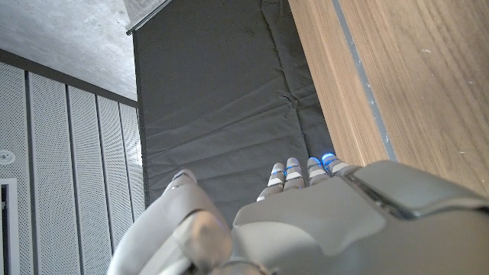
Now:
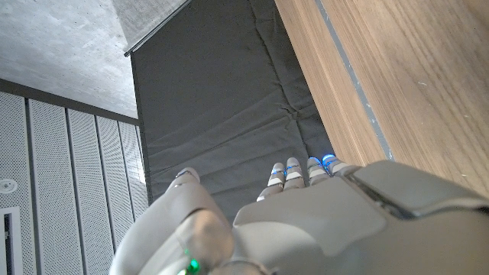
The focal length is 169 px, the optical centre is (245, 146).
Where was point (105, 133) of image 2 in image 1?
[105, 113]
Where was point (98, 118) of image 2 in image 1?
[99, 97]
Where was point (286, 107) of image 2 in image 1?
[287, 95]
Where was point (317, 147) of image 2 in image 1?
[315, 137]
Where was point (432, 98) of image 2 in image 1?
[435, 66]
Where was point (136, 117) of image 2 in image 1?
[136, 99]
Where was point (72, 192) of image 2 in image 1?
[70, 169]
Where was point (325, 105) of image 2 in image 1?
[325, 91]
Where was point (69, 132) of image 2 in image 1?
[69, 109]
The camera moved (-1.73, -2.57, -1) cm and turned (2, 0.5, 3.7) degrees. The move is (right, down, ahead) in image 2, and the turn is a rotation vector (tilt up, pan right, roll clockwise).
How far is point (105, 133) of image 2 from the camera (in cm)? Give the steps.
In image 1: (105, 113)
Lens distortion: small
With the camera's turn undone = (105, 113) rotated by (-2, -0.5, -3.7) degrees = (102, 128)
Disparity in y = 128 - 133 = -5 px, too small to triangulate
Depth ≈ 151.1 cm
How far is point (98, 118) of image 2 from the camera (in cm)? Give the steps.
In image 1: (99, 97)
Lens distortion: small
With the camera's turn undone = (99, 97) rotated by (-2, -0.5, -3.7) degrees = (95, 113)
Disparity in y = 113 - 118 = -5 px, too small to triangulate
Depth ≈ 149.9 cm
